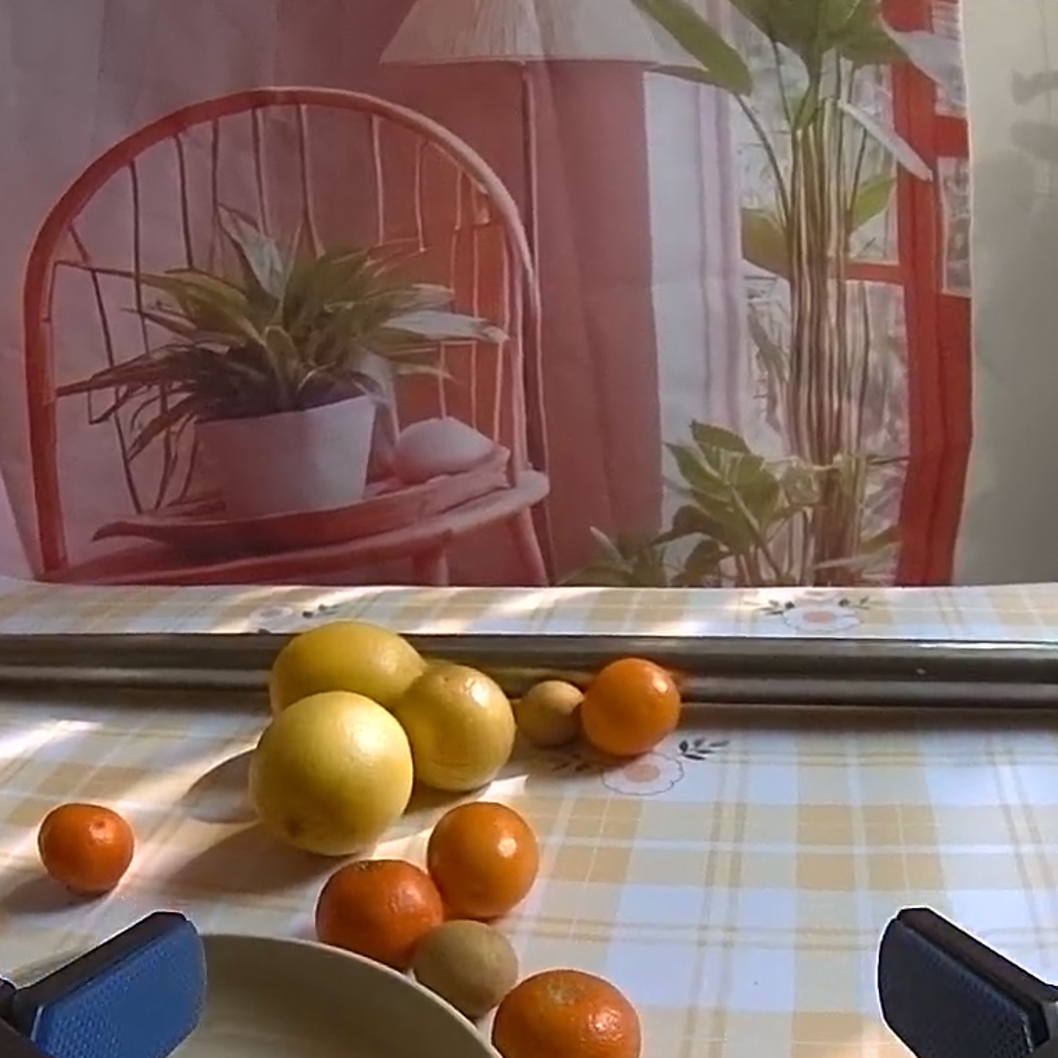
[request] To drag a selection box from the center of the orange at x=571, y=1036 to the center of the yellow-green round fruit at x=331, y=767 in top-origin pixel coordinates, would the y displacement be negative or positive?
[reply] negative
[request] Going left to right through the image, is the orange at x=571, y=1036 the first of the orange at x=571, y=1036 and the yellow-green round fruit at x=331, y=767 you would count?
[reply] no
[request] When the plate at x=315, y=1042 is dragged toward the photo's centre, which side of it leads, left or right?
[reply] right
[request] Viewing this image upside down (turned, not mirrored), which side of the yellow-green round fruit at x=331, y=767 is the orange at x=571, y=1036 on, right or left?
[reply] left
